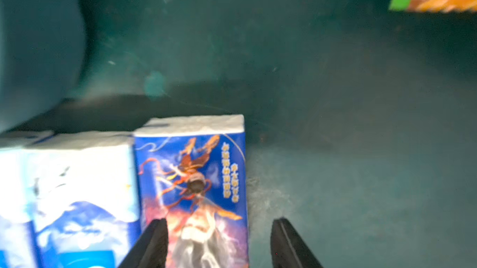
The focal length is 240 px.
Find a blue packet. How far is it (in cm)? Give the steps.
Pixel: (189, 149)
Edge pixels: (142, 203), (245, 199)
Apparent span = √((245 − 142)² + (203 − 199)²) = 103 px
Real span ≈ 4.6 cm
Distance = focal length × real span / apparent span = 240 × 4.6 / 103 = 10.7 cm
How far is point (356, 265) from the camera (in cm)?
14.2
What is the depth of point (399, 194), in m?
0.135
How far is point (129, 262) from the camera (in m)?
0.069
